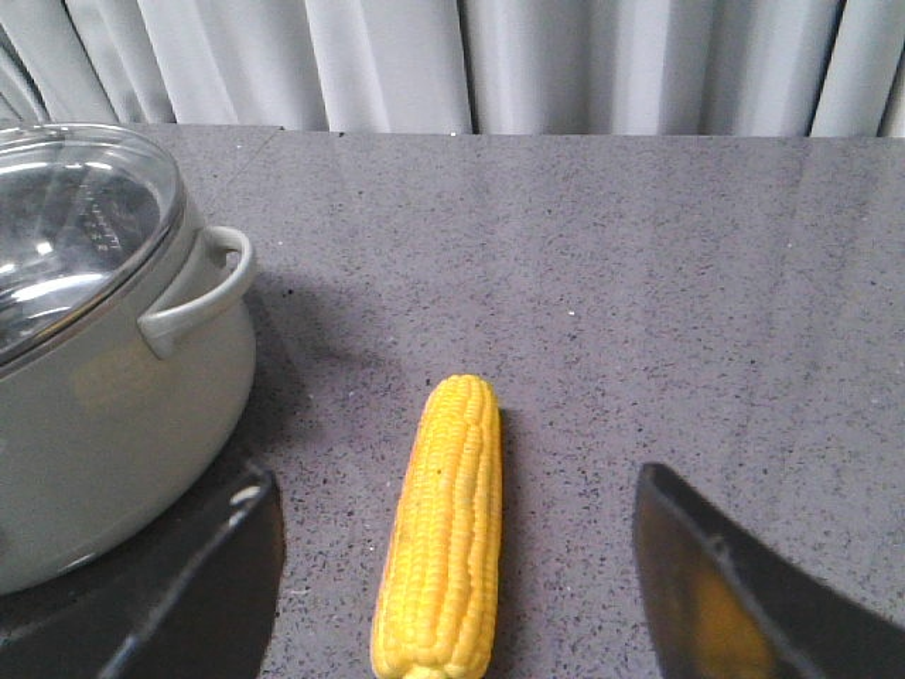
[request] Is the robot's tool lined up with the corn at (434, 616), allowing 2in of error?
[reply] No
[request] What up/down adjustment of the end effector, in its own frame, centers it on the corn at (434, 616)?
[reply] 4.9in down
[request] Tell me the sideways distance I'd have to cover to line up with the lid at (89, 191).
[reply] 8.5in to the left
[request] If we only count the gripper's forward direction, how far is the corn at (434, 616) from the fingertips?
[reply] Approx. 4.3in
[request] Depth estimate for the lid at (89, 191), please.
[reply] Approx. 16.3in
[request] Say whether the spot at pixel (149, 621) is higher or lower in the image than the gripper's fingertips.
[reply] Lower
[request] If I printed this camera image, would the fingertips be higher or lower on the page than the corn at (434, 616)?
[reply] Higher
